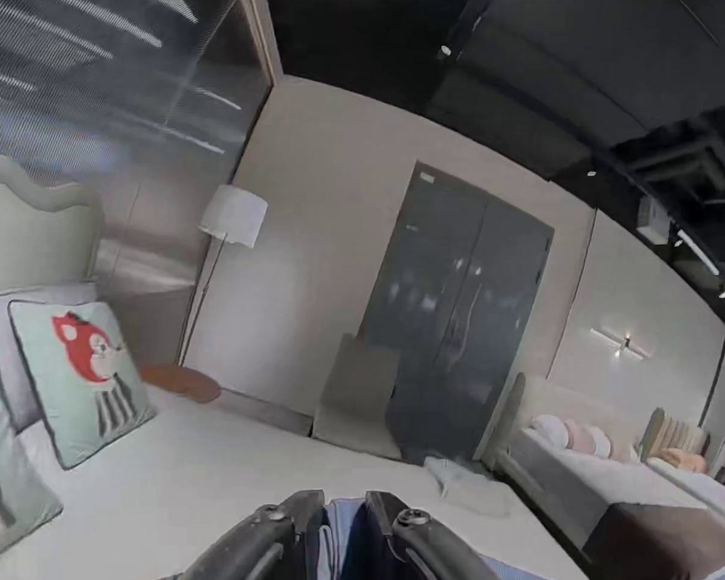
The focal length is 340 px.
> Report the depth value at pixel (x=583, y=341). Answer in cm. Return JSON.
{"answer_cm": 300}
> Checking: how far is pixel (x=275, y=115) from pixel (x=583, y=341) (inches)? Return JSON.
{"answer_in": 141}
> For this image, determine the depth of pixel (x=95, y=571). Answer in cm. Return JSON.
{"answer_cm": 31}
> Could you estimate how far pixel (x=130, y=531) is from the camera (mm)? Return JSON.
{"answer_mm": 438}
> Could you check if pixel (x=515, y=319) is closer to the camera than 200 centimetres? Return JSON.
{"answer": false}
